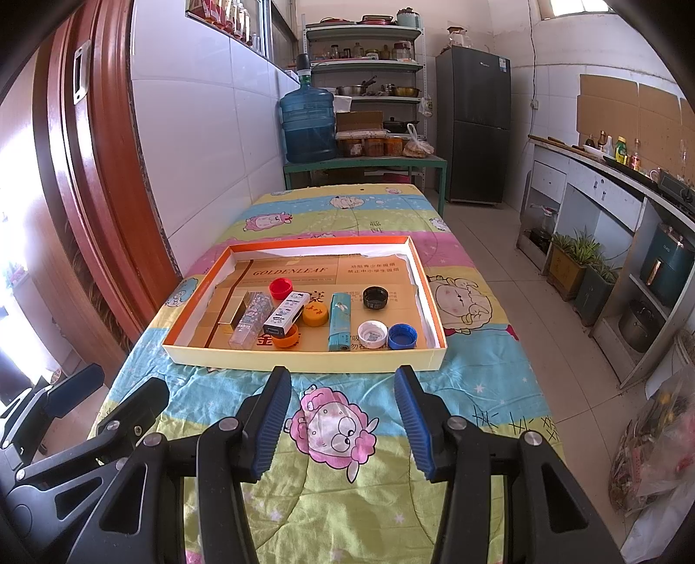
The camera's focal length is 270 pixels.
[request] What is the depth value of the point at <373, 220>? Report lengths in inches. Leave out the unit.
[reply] 21.1
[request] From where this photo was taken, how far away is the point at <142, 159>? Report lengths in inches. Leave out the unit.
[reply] 10.9
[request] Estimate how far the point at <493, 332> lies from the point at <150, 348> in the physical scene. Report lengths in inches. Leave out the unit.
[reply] 17.0
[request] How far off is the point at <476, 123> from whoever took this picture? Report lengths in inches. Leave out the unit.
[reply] 64.6
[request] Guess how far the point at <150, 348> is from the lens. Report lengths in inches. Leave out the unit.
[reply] 11.1
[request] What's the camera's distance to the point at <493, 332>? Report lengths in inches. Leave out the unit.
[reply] 10.8
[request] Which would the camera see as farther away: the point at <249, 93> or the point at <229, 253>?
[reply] point at <249, 93>
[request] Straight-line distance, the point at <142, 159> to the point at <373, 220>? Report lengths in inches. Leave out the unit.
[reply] 18.0
